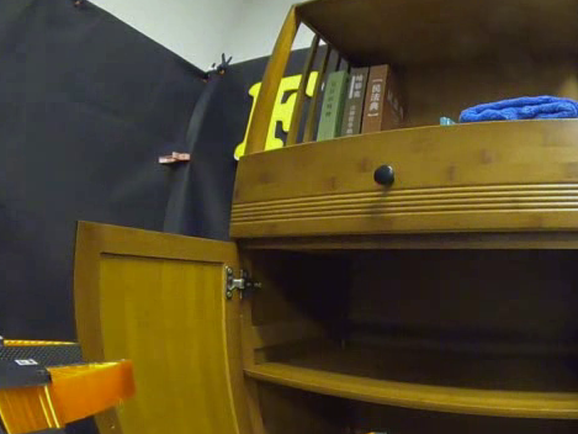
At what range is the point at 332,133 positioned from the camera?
782 millimetres

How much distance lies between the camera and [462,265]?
2.481 ft

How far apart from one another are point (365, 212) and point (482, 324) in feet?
1.474

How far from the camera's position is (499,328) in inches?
26.73

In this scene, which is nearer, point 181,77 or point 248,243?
point 248,243

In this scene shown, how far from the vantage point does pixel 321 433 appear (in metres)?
0.724

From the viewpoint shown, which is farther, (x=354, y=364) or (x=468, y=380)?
(x=354, y=364)

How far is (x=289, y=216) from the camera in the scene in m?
0.551

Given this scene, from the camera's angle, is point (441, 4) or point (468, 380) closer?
point (468, 380)

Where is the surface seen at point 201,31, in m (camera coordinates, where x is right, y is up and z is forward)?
(-0.478, 0.867, 1.523)

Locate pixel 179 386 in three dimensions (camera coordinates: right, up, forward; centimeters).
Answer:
(-18.0, -24.8, 50.5)

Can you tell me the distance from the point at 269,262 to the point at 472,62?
0.685 meters

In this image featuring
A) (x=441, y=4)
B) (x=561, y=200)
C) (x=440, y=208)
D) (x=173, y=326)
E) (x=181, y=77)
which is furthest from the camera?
(x=181, y=77)

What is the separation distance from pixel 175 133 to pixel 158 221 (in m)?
0.339

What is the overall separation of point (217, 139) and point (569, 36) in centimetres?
108.3

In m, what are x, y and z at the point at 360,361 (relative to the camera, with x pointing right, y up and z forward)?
(0.109, -0.281, 0.636)

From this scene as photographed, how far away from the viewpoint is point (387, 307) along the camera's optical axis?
0.837m

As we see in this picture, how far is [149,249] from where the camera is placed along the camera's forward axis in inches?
20.14

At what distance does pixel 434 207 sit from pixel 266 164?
28.1 centimetres

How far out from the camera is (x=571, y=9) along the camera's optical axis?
20.83 inches

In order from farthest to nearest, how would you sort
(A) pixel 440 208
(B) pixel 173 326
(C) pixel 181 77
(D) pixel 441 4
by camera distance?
(C) pixel 181 77 > (D) pixel 441 4 > (B) pixel 173 326 > (A) pixel 440 208

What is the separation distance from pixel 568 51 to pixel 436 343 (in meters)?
0.811

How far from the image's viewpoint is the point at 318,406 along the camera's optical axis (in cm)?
73.7
